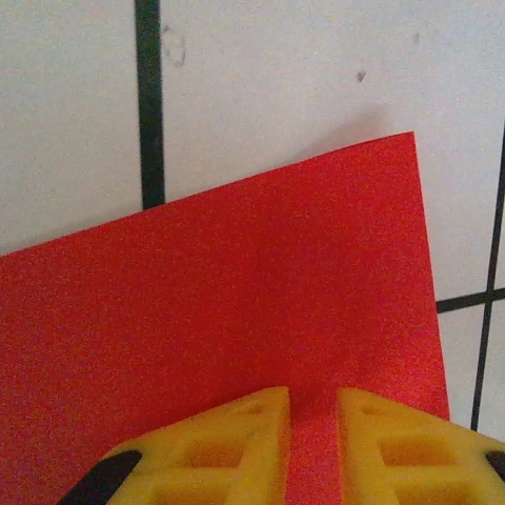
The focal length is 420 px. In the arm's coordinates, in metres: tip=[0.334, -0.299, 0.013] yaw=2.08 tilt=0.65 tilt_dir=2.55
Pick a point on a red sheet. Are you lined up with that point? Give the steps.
Red sheet: at (284, 276)
Going straight down, the gripper lands at: (309, 405)
Offset right in the image ≈ -0.007 m
Offset up in the image ≈ 0.031 m
Image right, in the arm's axes = (cos(yaw), sin(yaw)) = (cos(2.08), sin(2.08)) = (-0.487, 0.873)
Image up, in the arm's axes = (-sin(yaw), cos(yaw)) = (-0.873, -0.487)
Move = offset right × image right + offset up × image up = -0.007 × (-0.487, 0.873) + 0.031 × (-0.873, -0.487) = (-0.024, -0.021) m
Target = tip + move = (0.334, -0.299) + (-0.024, -0.021) = (0.310, -0.320) m
Length of the move = √((-0.024)² + (-0.021)²) = 0.032 m
Lined up (within 0.02 m)? 0.032 ≥ 0.02, so no
